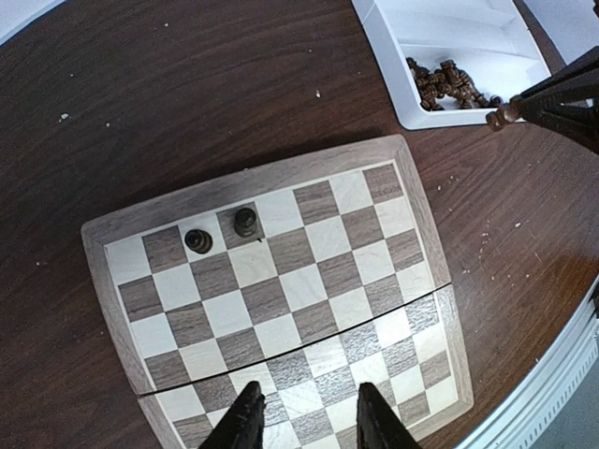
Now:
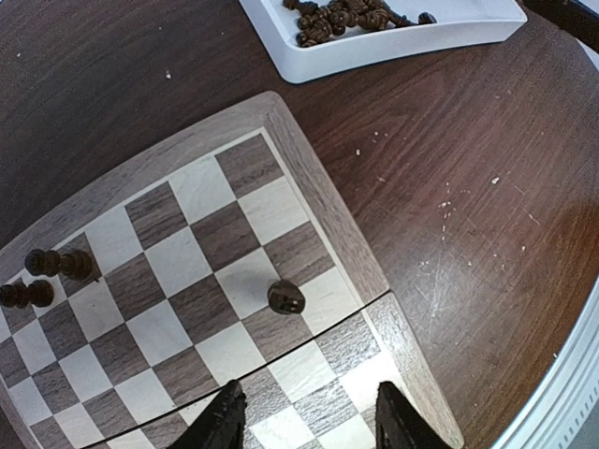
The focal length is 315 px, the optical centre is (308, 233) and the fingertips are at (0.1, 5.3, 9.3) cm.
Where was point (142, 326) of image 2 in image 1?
[292, 281]
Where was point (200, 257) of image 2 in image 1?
[345, 238]
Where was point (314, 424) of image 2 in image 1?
[390, 367]
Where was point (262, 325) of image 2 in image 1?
[376, 292]
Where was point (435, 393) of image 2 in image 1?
[464, 359]
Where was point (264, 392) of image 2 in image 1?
[366, 338]
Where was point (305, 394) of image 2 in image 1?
[390, 343]
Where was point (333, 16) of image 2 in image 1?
[441, 86]
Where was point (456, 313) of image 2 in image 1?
[479, 310]
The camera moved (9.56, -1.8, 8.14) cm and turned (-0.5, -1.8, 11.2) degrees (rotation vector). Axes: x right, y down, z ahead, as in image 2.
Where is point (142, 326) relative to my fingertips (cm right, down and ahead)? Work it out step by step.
Match in image 1: (292, 281)
Lens distortion: too large to triangulate
Depth ≈ 15.6 cm
Right of the camera ≈ -9.3 cm
Down from the camera ≈ 5.3 cm
Offset = (right, down, depth) − fingertips = (-9.3, 5.3, 15.6) − (0.1, 5.3, 9.3) = (-9.4, 0.0, 6.3) cm
Between the fingers? no
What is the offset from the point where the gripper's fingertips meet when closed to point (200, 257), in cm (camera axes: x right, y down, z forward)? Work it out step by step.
Match in image 1: (345, 238)
Lens distortion: small
Corrected for the turn = (345, 238) rotated by (0.5, 1.8, -11.2) degrees = (355, 227)
Disparity in x = 355 − 200 = 155 px
Pixels from centre = 355 − 308 = 47 px
Depth = (focal length × move right − pixels from centre × move ahead) / disparity = (315 × 9.56 − 47 × 8.14) / 155 = (3011.4 − 382.58) / 155 = 2628.82 / 155 = 17.0 cm
Right of the camera ≈ -6.0 cm
Down from the camera ≈ 1.4 cm
Offset = (right, down, depth) − fingertips = (-6.0, 1.4, 17.0) − (0.1, 5.3, 9.3) = (-6.1, -3.9, 7.7) cm
Between the fingers? no
